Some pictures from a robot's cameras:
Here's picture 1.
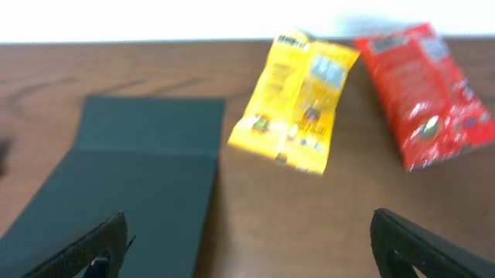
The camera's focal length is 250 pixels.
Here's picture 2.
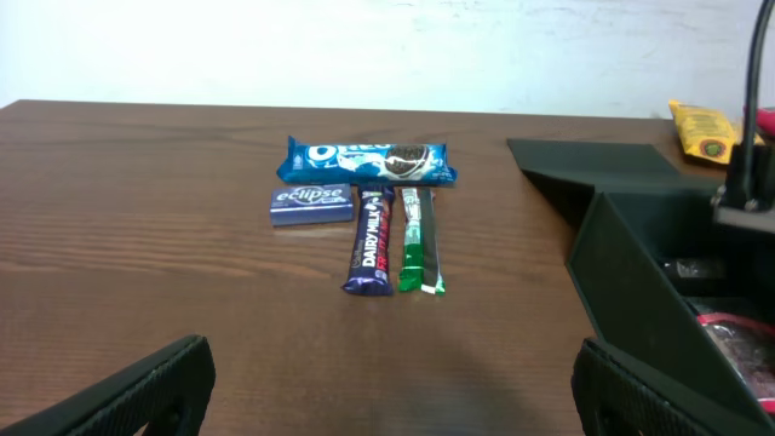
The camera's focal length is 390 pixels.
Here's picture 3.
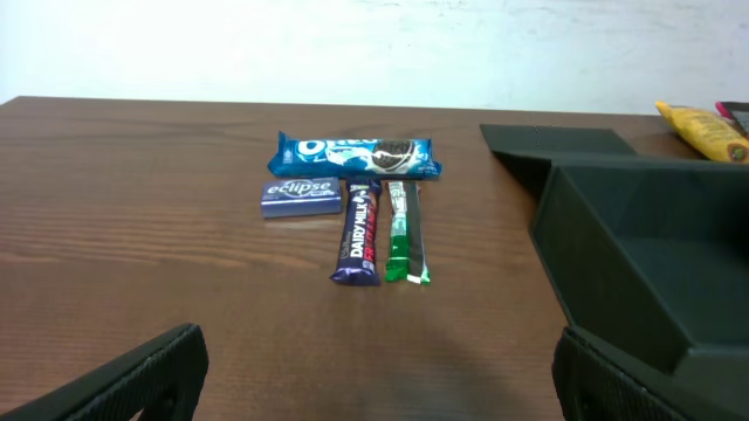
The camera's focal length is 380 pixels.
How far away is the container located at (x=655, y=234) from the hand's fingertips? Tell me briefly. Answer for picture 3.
About 37.6 cm straight-line.
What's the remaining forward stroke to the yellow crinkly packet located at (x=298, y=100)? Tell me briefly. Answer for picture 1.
20.8 cm forward.
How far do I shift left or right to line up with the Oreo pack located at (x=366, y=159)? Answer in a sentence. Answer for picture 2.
It's 2.6 cm left.
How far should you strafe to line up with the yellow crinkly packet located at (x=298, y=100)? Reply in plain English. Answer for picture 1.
Roughly 5.9 cm right for the yellow crinkly packet located at (x=298, y=100).
